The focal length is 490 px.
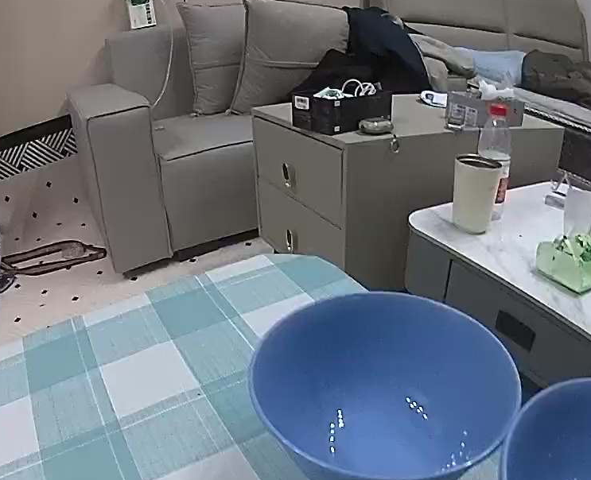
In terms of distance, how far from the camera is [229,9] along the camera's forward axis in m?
1.715

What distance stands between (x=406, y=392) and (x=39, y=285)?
4.818 ft

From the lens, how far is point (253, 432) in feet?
1.141

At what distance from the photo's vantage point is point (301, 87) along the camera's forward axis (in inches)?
67.32

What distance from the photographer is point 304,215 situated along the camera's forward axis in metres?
1.109

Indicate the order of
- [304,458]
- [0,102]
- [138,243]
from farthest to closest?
[0,102] > [138,243] > [304,458]

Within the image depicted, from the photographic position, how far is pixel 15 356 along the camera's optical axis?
17.39 inches

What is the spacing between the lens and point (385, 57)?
165.6 cm

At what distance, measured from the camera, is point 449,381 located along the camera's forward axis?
0.322 m

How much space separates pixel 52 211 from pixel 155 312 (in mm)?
1723

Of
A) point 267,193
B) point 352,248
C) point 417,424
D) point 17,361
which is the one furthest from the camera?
point 267,193

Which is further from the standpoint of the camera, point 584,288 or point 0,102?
point 0,102

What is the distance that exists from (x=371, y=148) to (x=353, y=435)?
0.681 m

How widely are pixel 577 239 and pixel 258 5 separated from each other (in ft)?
4.284

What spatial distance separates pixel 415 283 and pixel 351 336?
1.930 ft

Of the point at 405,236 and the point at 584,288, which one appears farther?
the point at 405,236

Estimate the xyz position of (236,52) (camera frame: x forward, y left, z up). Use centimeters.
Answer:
(172.9, 21.9, 71.4)

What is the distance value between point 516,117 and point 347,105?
464 millimetres

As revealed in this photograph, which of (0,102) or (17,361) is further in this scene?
(0,102)

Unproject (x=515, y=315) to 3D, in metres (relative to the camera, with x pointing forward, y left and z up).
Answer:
(0.702, -0.343, -0.107)

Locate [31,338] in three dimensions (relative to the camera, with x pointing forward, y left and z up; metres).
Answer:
(0.468, 0.288, -0.092)

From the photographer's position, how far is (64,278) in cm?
150.0

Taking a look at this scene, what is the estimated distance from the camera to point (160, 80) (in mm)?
1827
